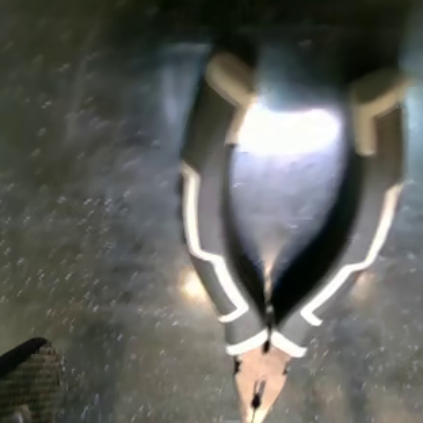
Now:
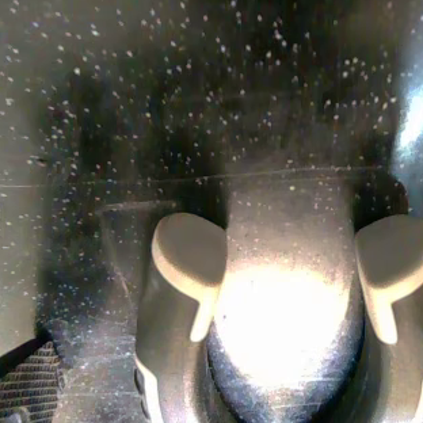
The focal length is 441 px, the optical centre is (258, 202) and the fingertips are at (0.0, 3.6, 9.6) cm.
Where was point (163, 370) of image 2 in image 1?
[203, 171]
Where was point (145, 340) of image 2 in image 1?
[192, 146]
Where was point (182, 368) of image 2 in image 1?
[217, 170]
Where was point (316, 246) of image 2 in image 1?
[319, 93]
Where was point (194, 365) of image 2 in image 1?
[223, 176]
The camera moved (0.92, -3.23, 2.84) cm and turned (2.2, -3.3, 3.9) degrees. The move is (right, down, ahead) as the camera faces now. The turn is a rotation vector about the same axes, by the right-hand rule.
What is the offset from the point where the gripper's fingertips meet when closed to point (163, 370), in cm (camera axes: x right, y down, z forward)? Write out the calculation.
Same point in image 1: (203, 171)
Lens distortion: small
With the camera's turn undone = (203, 171) rotated by (-2.2, 3.3, -3.9) degrees = (227, 191)
Parallax in y = 191 - 370 = -179 px
Pixels from centre = 191 - 202 = -11 px
Depth = (focal length * move down - pixels from centre * move ahead) / parallax = (441 * (-3.23) - (-11) * 2.84) / (-179) = (-1424.43 - (-31.24)) / (-179) = -1393.19 / (-179) = 7.8 cm
Right of the camera = (x - centre x) * depth / focal length = (163 - 258) * 7.8 / 441 = -1.7 cm
Down from the camera = (y - centre y) * depth / focal length = (370 - 202) * 7.8 / 441 = 3.0 cm
From the fingertips = (right, down, depth) - fingertips = (-1.7, 3.0, 7.8) - (0.0, 3.6, 9.6) = (-1.7, -0.6, -1.8) cm
If I closed now, would that point be between the fingertips? maybe
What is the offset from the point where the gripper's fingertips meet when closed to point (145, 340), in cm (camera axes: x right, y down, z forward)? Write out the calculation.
Same point in image 1: (192, 146)
Lens distortion: small
With the camera's turn undone = (192, 146) rotated by (-2.2, 3.3, -3.9) degrees = (215, 167)
Parallax in y = 167 - 340 = -173 px
Pixels from centre = 167 - 202 = -35 px
Depth = (focal length * move down - pixels from centre * move ahead) / parallax = (441 * (-3.23) - (-35) * 2.84) / (-173) = (-1424.43 - (-99.4)) / (-173) = -1325.03 / (-173) = 7.7 cm
Right of the camera = (x - centre x) * depth / focal length = (145 - 258) * 7.7 / 441 = -2.0 cm
Down from the camera = (y - centre y) * depth / focal length = (340 - 202) * 7.7 / 441 = 2.4 cm
From the fingertips = (right, down, depth) - fingertips = (-2.0, 2.4, 7.7) - (0.0, 3.6, 9.6) = (-2.0, -1.2, -1.9) cm
If I closed now, would that point be between the fingertips? no
